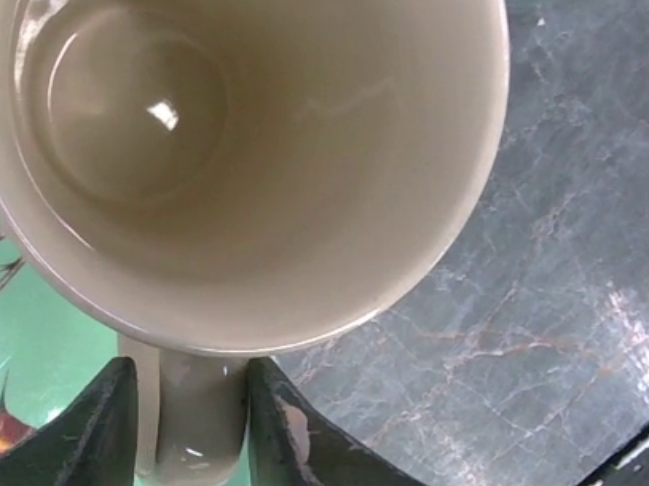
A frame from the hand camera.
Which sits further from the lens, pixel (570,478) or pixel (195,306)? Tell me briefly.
Pixel (570,478).

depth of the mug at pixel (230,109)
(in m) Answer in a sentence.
That's 0.162 metres.

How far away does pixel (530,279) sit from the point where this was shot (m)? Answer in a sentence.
I'd say 0.317 metres.

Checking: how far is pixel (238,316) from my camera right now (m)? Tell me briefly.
Approximately 0.118 metres.

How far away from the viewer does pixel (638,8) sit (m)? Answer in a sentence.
The depth is 0.314 metres.

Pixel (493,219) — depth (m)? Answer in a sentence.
It's about 0.304 metres away.

